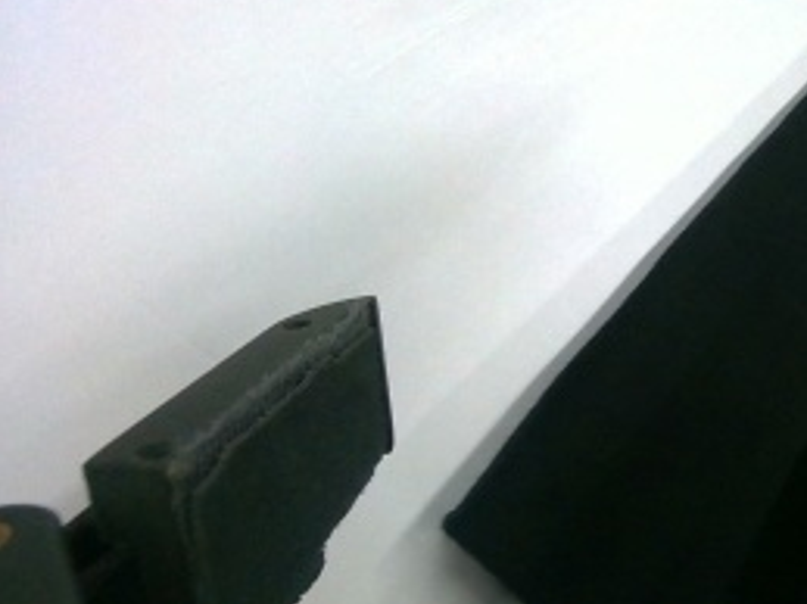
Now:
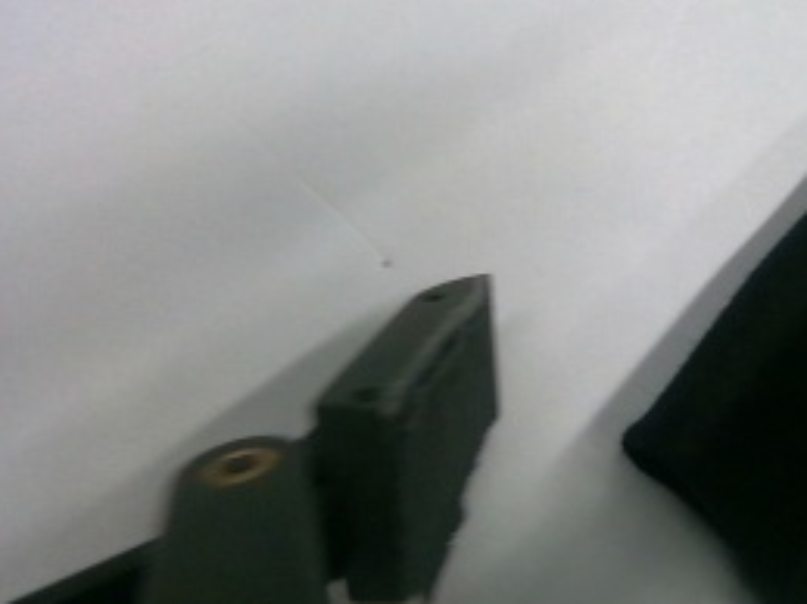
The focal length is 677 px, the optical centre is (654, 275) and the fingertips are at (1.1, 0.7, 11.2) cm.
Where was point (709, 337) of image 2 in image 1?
[518, 432]
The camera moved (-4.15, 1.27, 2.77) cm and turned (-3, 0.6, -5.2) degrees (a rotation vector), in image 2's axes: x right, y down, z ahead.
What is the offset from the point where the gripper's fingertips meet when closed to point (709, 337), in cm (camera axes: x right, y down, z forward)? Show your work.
Same point in image 1: (518, 432)
Lens distortion: small
Corrected for the turn = (518, 432) rotated by (3, -0.6, 5.2) degrees = (500, 382)
Parallax in x = 500 - 709 = -209 px
Pixels from centre = 500 - 654 = -154 px
Depth = (focal length × move right - pixels from centre × move ahead) / parallax = (677 × (-4.15) - (-154) × 2.77) / (-209) = (-2809.55 - (-426.58)) / (-209) = -2382.97 / (-209) = 11.4 cm
Right of the camera = (x - centre x) × depth / focal length = (709 - 654) × 11.4 / 677 = 0.9 cm
Down from the camera = (y - centre y) × depth / focal length = (337 - 275) × 11.4 / 677 = 1.0 cm
From the fingertips = (right, down, depth) - fingertips = (0.9, 1.0, 11.4) - (1.1, 0.7, 11.2) = (-0.2, 0.3, 0.2) cm
Is that point where the fingertips would close? yes
